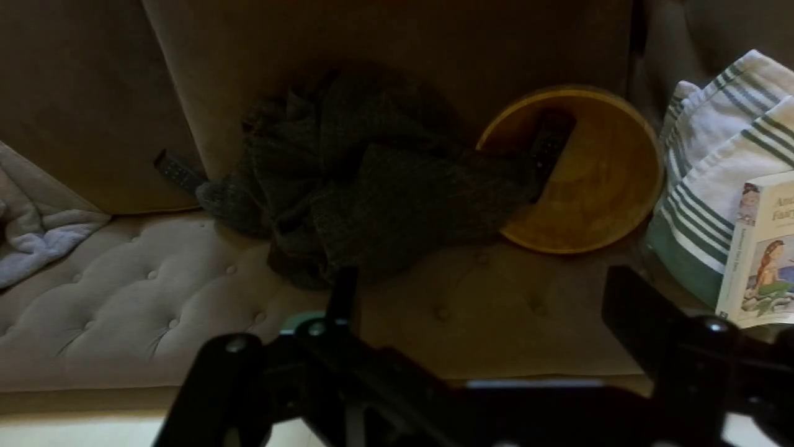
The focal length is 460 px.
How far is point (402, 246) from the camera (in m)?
0.692
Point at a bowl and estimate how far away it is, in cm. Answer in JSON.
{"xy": [604, 180], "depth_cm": 76.9}
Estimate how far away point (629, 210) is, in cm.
71.2
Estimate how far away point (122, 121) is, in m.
0.828
